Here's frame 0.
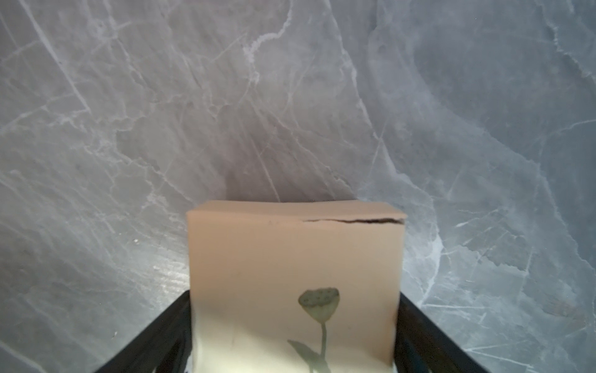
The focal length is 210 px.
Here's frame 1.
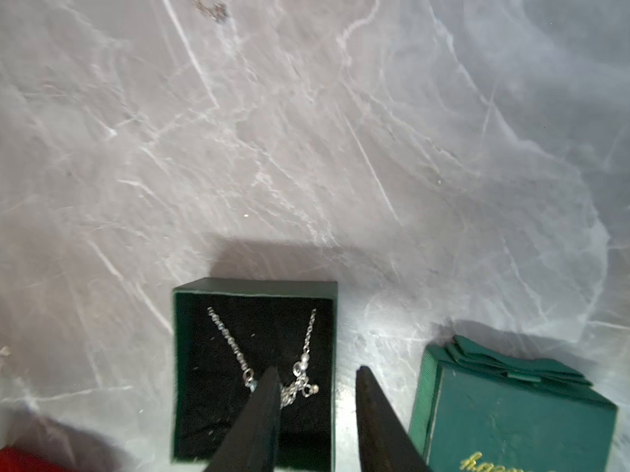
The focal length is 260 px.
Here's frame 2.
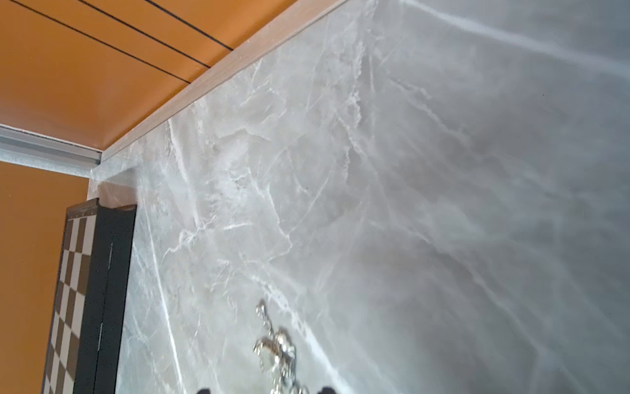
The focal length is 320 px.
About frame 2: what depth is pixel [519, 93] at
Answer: It's about 108 millimetres away.
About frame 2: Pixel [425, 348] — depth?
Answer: It's 109 millimetres away.
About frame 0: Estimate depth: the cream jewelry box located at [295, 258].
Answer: About 81 millimetres.
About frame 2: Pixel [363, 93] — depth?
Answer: That's 145 millimetres.
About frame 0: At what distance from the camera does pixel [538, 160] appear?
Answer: The depth is 167 millimetres.
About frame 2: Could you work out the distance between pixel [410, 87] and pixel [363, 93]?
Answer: roughly 21 millimetres
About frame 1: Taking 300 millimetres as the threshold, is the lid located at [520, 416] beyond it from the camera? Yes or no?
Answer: No
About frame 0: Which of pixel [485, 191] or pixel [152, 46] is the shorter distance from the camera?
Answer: It looks like pixel [152, 46] is nearer.
